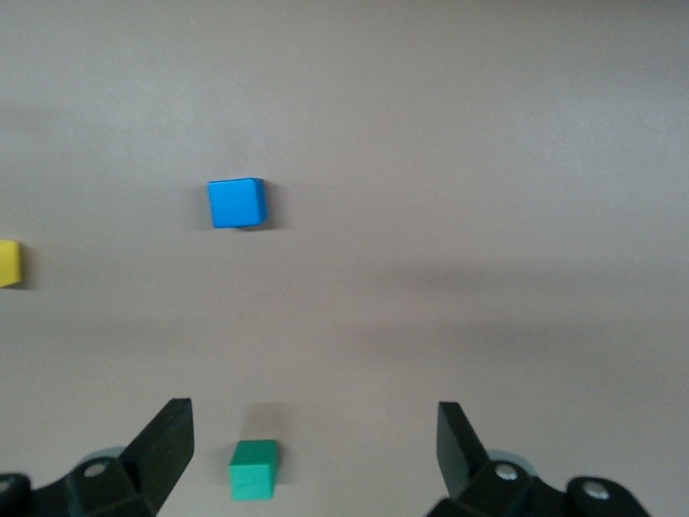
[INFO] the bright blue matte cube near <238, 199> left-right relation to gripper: left
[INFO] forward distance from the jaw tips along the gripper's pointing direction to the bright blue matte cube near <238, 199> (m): 0.28
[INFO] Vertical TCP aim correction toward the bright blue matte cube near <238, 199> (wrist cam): up
